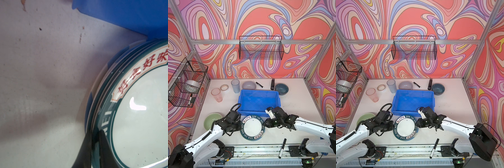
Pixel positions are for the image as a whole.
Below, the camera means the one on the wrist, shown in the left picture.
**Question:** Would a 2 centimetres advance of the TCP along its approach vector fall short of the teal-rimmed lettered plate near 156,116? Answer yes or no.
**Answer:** yes

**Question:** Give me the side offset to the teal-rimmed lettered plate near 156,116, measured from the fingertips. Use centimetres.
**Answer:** right by 8.5

